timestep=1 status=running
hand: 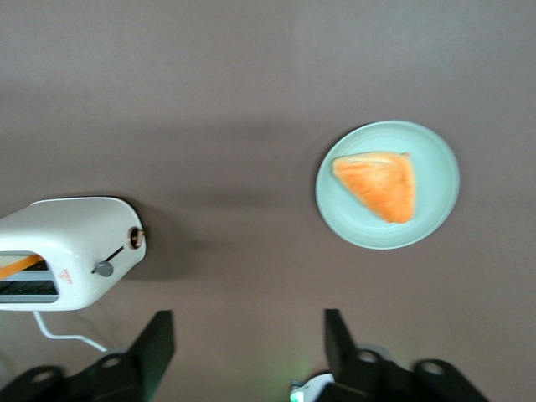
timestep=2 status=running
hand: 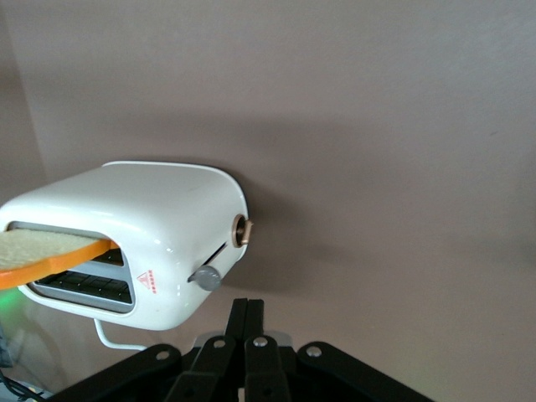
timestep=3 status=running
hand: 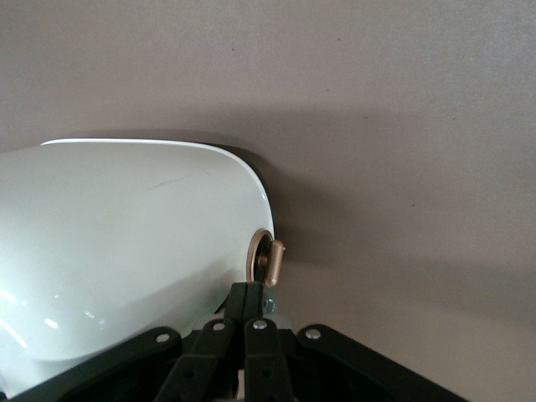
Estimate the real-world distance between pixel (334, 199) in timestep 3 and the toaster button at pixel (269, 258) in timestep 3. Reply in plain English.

Best guess: 0.059 m.

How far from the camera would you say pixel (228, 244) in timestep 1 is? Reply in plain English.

Roughly 0.572 m.

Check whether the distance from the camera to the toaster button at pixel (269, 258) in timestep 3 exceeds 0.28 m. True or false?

False

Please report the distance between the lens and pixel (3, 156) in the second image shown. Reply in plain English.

I'd say 0.504 m.

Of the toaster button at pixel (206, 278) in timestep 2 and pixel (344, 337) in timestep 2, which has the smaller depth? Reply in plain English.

the toaster button at pixel (206, 278) in timestep 2

